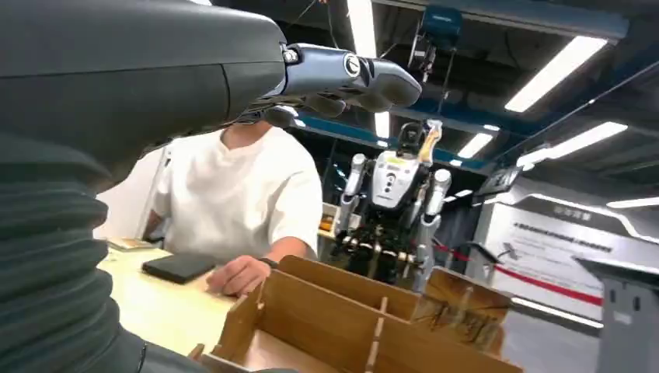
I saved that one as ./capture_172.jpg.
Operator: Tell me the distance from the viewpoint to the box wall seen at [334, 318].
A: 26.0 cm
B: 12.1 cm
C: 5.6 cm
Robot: A: 26.0 cm
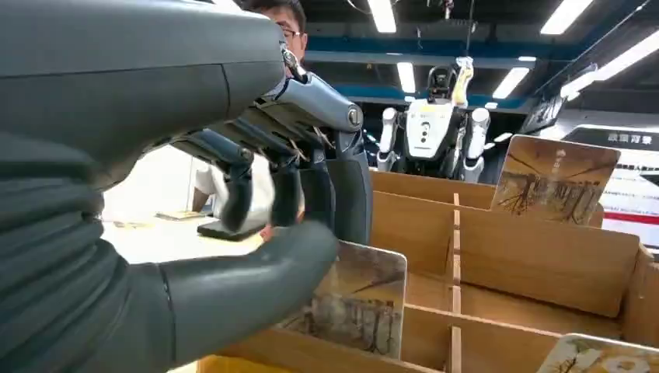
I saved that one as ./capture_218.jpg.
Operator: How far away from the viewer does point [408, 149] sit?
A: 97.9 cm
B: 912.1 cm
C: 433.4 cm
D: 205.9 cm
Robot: D: 205.9 cm
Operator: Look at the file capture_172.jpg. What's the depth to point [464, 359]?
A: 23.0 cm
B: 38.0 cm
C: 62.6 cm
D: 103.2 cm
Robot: A: 23.0 cm
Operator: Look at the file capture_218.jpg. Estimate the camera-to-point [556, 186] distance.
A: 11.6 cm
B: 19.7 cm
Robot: B: 19.7 cm
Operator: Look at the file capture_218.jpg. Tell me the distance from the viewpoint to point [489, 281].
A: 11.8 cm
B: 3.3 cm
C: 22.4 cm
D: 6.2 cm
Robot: C: 22.4 cm
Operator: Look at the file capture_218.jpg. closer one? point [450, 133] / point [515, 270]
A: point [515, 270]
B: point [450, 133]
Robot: A: point [515, 270]
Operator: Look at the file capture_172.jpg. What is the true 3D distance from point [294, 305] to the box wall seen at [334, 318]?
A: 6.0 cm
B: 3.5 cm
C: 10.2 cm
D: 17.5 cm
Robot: B: 3.5 cm
